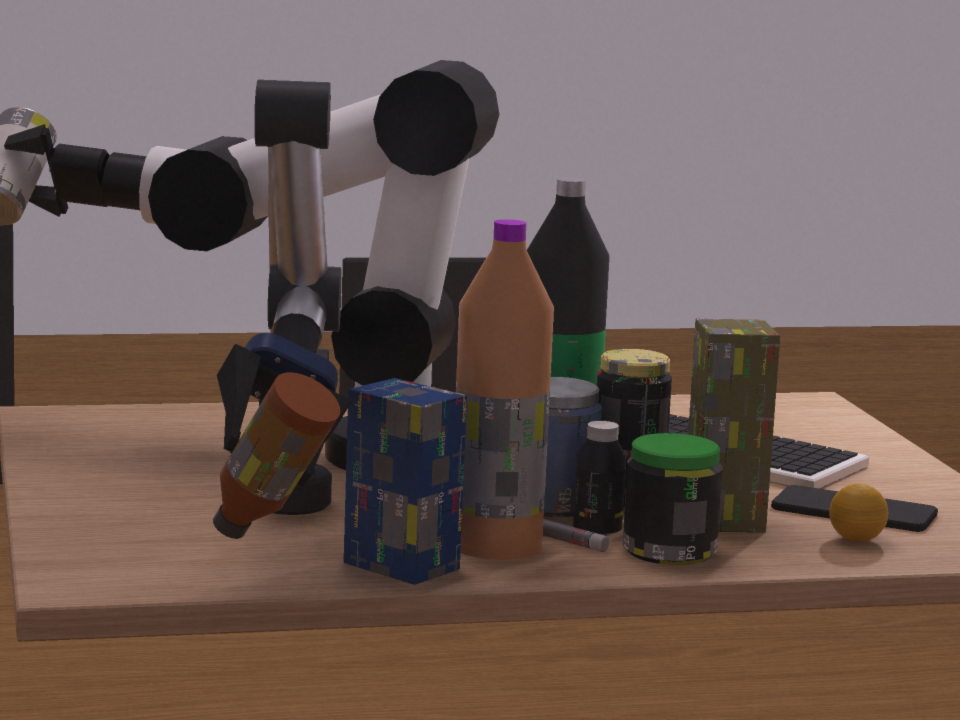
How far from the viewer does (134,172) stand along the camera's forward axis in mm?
2379

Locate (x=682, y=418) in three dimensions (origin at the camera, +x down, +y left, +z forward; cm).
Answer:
(6.7, -23.1, 256.9)

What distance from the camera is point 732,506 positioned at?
220.2 cm

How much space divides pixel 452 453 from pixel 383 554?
0.11 meters

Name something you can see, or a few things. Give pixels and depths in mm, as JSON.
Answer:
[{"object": "bottle", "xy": [274, 451], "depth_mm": 1816}, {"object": "box", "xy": [404, 480], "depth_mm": 2003}]

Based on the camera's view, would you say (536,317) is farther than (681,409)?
No

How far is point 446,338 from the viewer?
2395mm

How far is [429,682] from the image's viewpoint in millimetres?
4002

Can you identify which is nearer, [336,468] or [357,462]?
[357,462]

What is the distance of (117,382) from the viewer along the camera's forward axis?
604.0cm

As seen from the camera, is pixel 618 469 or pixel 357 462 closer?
pixel 357 462

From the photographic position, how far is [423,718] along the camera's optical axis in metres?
3.84

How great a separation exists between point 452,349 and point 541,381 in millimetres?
2447

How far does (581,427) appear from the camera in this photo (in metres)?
2.21

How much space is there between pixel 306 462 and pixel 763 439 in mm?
548

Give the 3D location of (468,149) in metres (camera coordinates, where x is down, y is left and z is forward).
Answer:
(-0.212, 0.012, 2.264)

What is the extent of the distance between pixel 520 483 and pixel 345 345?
1.095 feet

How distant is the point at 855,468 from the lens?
2.43 metres
